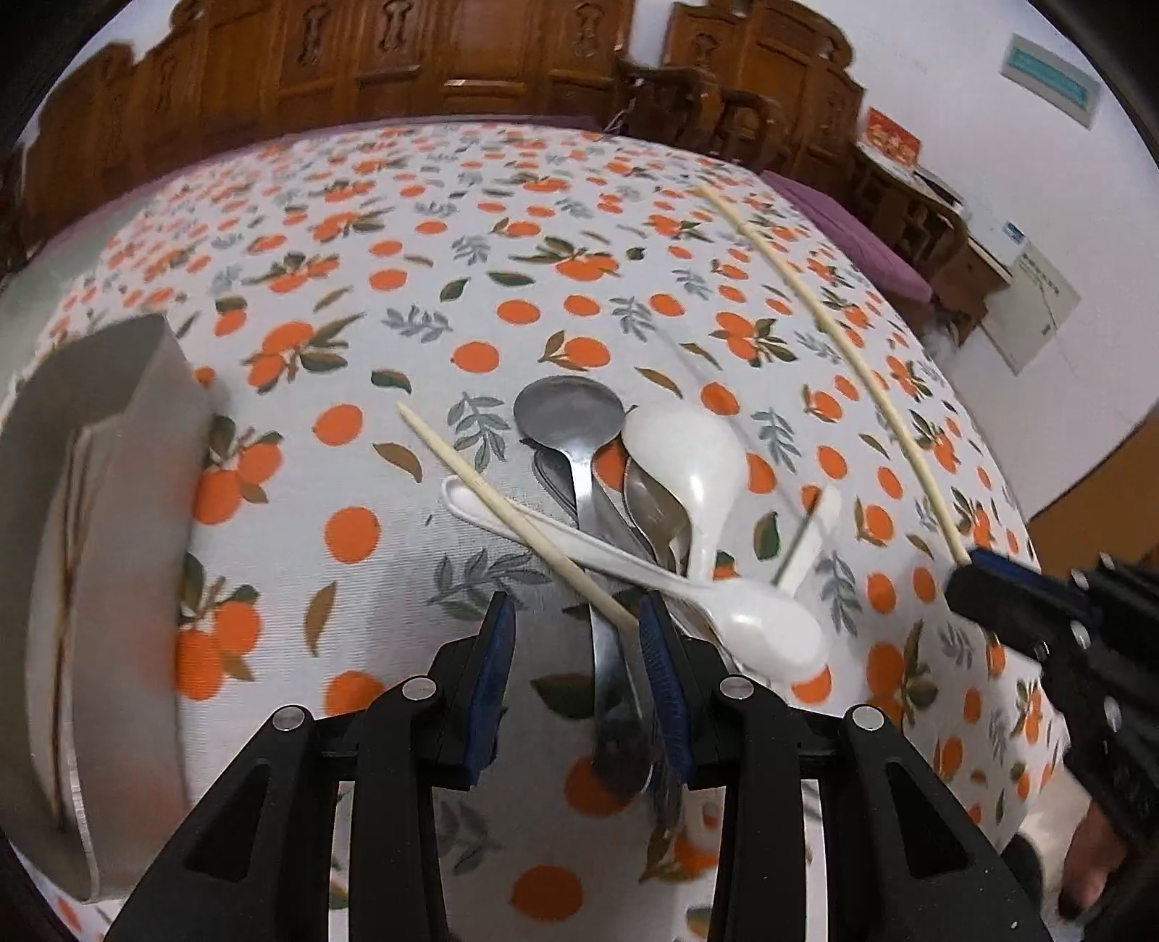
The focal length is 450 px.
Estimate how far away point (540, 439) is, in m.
0.16
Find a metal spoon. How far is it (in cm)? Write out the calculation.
Location: (658, 514)
Edge pixels: (637, 528), (678, 501)
Apparent size = sqrt((678 - 637)^2 + (528 - 501)^2) = 49 px
True size: about 1.8 cm
Distance from the camera = focal length * true size / apparent size = 450 * 1.8 / 49 = 16.5 cm
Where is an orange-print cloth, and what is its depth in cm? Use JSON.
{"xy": [332, 279], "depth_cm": 20.2}
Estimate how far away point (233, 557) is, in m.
0.12
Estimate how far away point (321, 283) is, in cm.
20.0
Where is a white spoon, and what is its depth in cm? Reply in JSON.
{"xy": [770, 632], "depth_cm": 13.2}
